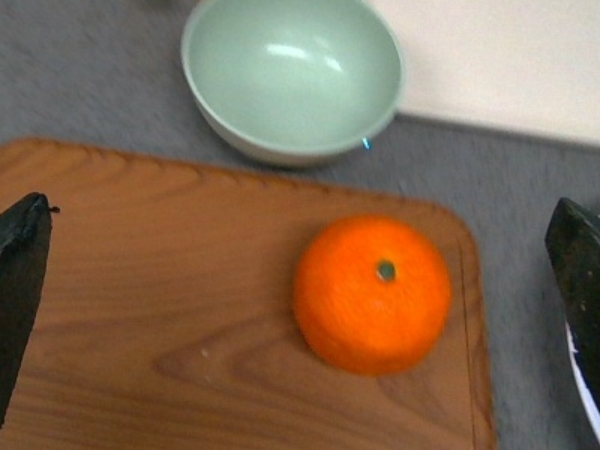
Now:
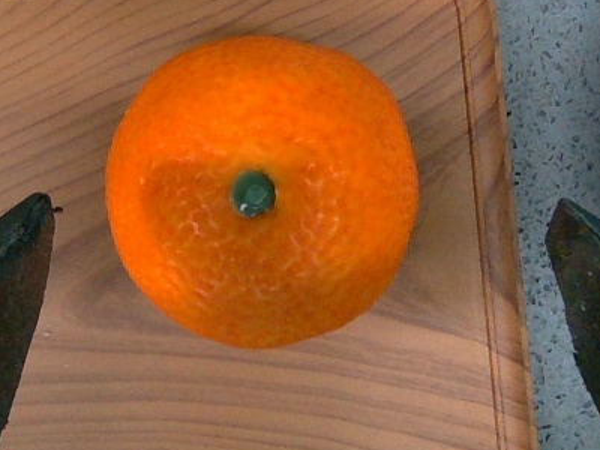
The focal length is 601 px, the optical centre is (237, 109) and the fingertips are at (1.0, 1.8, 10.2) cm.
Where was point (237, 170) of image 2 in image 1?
[378, 259]
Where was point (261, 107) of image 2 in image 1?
[390, 235]
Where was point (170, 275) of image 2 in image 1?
[340, 301]
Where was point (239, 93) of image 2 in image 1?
[380, 230]
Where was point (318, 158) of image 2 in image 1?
[415, 262]
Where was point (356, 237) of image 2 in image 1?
[427, 300]
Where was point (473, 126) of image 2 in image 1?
[467, 310]
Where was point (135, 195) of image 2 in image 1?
[326, 265]
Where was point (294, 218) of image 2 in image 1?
[402, 283]
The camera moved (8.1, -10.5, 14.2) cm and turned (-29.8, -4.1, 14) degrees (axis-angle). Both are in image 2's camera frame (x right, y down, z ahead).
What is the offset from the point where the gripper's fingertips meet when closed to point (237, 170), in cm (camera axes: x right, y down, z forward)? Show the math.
In image 1: (378, 259)
Lens distortion: small
Without the rotation = (378, 259) rotated by (29.8, 4.1, -14) degrees = (423, -105)
Disparity in y = -105 - 170 = -275 px
Pixels from centre = -105 - 109 = -214 px
Depth = (focal length * move down - pixels from centre * move ahead) / disparity = (601 * (-10.5) - (-214) * 14.2) / (-275) = (-6310.5 - (-3038.8)) / (-275) = -3271.7 / (-275) = 11.9 cm
Right of the camera = (x - centre x) * depth / focal length = (237 - 237) * 11.9 / 601 = 0.0 cm
Down from the camera = (y - centre y) * depth / focal length = (170 - 109) * 11.9 / 601 = 1.2 cm
Offset = (right, down, depth) - fingertips = (0.0, 1.2, 11.9) - (1.0, 1.8, 10.2) = (-1.0, -0.6, 1.7) cm
Would closing now pinch that exact spot? no
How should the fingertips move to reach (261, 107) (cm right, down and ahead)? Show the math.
In image 1: (390, 235)
Lens distortion: small
Without the rotation = (390, 235) rotated by (29.8, 4.1, -14) degrees = (433, -134)
Disparity in y = -134 - 107 = -241 px
Pixels from centre = -134 - 109 = -243 px
Depth = (focal length * move down - pixels from centre * move ahead) / disparity = (601 * (-10.5) - (-243) * 14.2) / (-241) = (-6310.5 - (-3450.6)) / (-241) = -2859.9 / (-241) = 11.9 cm
Right of the camera = (x - centre x) * depth / focal length = (261 - 237) * 11.9 / 601 = 0.5 cm
Down from the camera = (y - centre y) * depth / focal length = (107 - 109) * 11.9 / 601 = 0.0 cm
Offset = (right, down, depth) - fingertips = (0.5, 0.0, 11.9) - (1.0, 1.8, 10.2) = (-0.5, -1.8, 1.7) cm
Would closing now pinch that exact spot? no
